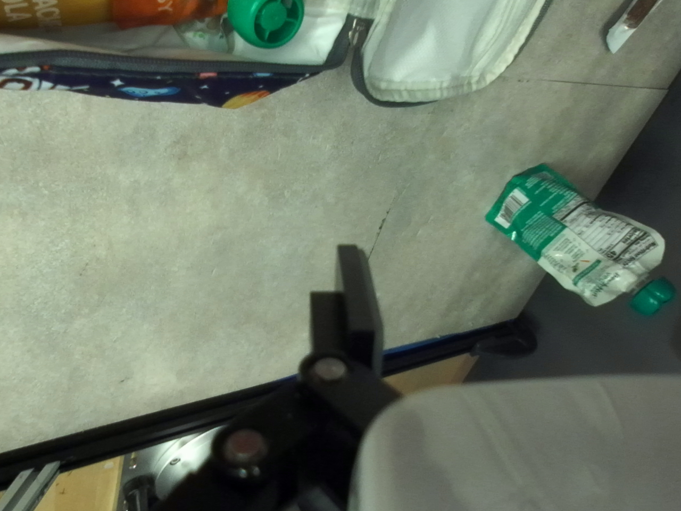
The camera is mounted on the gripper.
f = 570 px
In this image, is the green packet at 598,250 narrower than 35 mm? no
Which sits further from the lens, the green cap at 265,0 or the bag at 432,22? Use a full sentence. Comparing the bag at 432,22 with the green cap at 265,0, the object at greater depth is the bag.
Please report the distance between the lens and the green packet at 598,250. Use a full sentence. The distance between the camera and the green packet at 598,250 comes out to 462 mm.
Judging from the image, how far is the green cap at 265,0 from the bag at 432,22? Use a full sentence. The bag at 432,22 lies at a distance from the green cap at 265,0 of about 124 mm.
